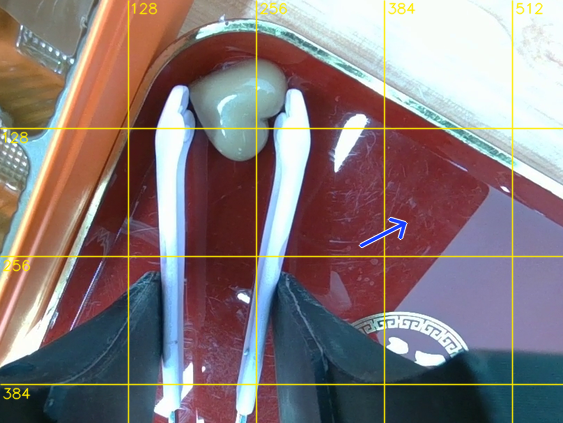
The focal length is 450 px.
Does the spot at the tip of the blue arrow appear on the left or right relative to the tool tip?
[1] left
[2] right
2
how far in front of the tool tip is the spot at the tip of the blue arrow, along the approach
1.2 centimeters
